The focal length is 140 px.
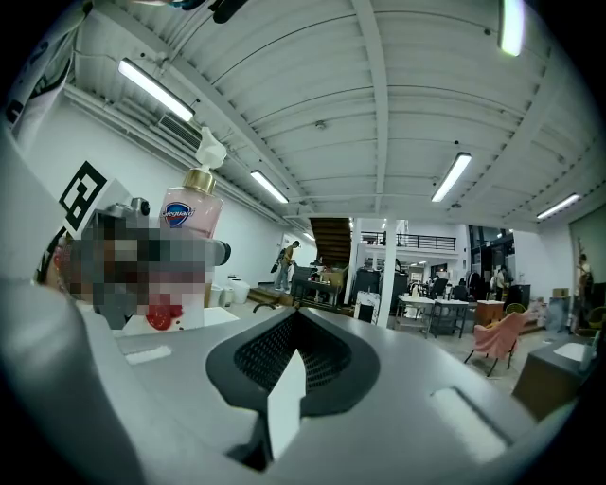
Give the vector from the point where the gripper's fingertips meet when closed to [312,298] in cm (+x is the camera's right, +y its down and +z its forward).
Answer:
(24.7, 137.0, 318.8)

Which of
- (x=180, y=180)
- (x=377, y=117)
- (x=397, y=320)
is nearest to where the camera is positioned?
(x=377, y=117)

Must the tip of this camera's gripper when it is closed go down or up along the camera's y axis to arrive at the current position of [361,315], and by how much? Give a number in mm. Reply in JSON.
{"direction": "down", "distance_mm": 1427}

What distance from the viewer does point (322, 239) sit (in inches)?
188.93

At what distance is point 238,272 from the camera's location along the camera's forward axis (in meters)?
3.55

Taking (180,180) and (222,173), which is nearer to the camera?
(180,180)

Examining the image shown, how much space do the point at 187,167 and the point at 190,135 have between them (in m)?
0.78

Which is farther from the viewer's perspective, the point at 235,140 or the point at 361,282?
the point at 361,282

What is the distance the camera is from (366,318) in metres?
2.43

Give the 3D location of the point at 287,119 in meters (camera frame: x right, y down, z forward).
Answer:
(-0.190, -1.464, 1.454)

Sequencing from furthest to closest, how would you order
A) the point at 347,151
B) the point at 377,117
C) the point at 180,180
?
the point at 180,180 > the point at 347,151 > the point at 377,117

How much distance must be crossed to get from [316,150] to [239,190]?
1.92 meters

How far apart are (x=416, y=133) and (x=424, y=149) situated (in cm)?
31.2

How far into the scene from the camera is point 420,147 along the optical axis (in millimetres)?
1360

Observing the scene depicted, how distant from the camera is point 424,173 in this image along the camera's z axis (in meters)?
1.78

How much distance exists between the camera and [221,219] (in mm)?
2998

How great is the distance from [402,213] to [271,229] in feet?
12.36

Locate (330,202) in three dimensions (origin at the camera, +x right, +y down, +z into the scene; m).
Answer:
(0.702, -0.936, 3.503)

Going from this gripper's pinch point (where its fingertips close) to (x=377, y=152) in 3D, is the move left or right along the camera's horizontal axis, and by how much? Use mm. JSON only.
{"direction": "right", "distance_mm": 1053}

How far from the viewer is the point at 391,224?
10.027 ft

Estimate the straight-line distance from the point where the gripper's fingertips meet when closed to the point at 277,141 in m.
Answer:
2.30

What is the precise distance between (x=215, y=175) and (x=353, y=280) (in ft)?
12.99

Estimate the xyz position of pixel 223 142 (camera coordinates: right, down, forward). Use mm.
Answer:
(-1265, -1556, 1878)

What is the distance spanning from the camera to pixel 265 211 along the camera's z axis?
12.475 feet

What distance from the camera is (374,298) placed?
2.46 meters

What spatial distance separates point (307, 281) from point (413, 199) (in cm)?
289.8

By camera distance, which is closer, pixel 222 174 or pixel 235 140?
pixel 235 140
